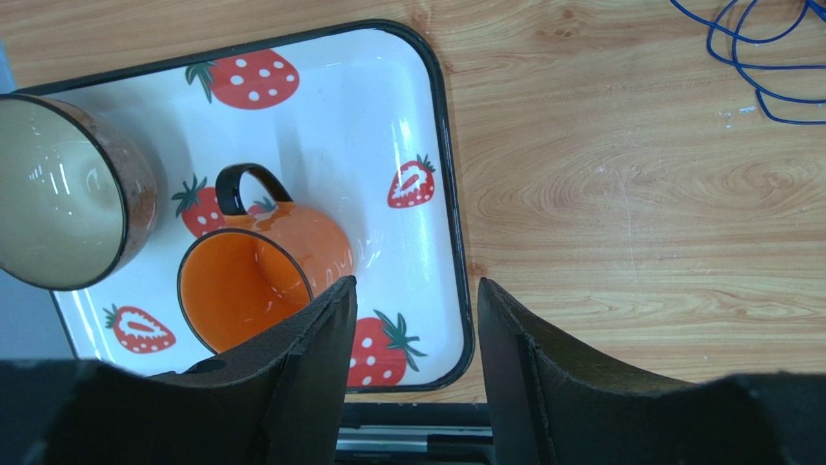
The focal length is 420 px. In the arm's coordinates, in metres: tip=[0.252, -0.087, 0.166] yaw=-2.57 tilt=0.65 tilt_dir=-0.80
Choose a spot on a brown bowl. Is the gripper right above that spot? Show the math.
Brown bowl: pixel (58, 194)
Where the gripper would land: (450, 214)
Error right in the image ≈ -0.297 m
Error up in the image ≈ 0.009 m
Image right, in the arm's axes = (cos(yaw), sin(yaw)) = (cos(-2.57), sin(-2.57)) = (-0.841, -0.541)
Image up, in the arm's axes = (-sin(yaw), cos(yaw)) = (0.541, -0.841)
Move = error right × image right + error up × image up = -0.297 × (-0.841, -0.541) + 0.009 × (0.541, -0.841) = (0.255, 0.153) m
Goal = tip + move = (0.252, -0.087) + (0.255, 0.153) = (0.507, 0.066) m
Distance to move = √(0.255² + 0.153²) = 0.297 m
Lined up (within 0.02 m)? 0.297 ≥ 0.02, so no
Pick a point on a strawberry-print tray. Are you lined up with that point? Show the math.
Strawberry-print tray: pixel (441, 116)
Where the gripper would land: (450, 214)
Error right in the image ≈ -0.008 m
Error up in the image ≈ 0.066 m
Image right, in the arm's axes = (cos(yaw), sin(yaw)) = (cos(-2.57), sin(-2.57)) = (-0.841, -0.541)
Image up, in the arm's axes = (-sin(yaw), cos(yaw)) = (0.541, -0.841)
Move = error right × image right + error up × image up = -0.008 × (-0.841, -0.541) + 0.066 × (0.541, -0.841) = (0.042, -0.051) m
Goal = tip + move = (0.252, -0.087) + (0.042, -0.051) = (0.294, -0.138) m
Distance to move = √(0.042² + (-0.051)²) = 0.066 m
Lined up (within 0.02 m)? 0.066 ≥ 0.02, so no
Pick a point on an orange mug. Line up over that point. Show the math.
Orange mug: pixel (262, 271)
Where the gripper would land: (450, 214)
Error right in the image ≈ -0.144 m
Error up in the image ≈ -0.049 m
Image right, in the arm's axes = (cos(yaw), sin(yaw)) = (cos(-2.57), sin(-2.57)) = (-0.841, -0.541)
Image up, in the arm's axes = (-sin(yaw), cos(yaw)) = (0.541, -0.841)
Move = error right × image right + error up × image up = -0.144 × (-0.841, -0.541) + (-0.049) × (0.541, -0.841) = (0.095, 0.119) m
Goal = tip + move = (0.252, -0.087) + (0.095, 0.119) = (0.347, 0.032) m
Distance to move = √(0.095² + 0.119²) = 0.152 m
Lined up already (within 0.02 m)? 0.152 ≥ 0.02, so no
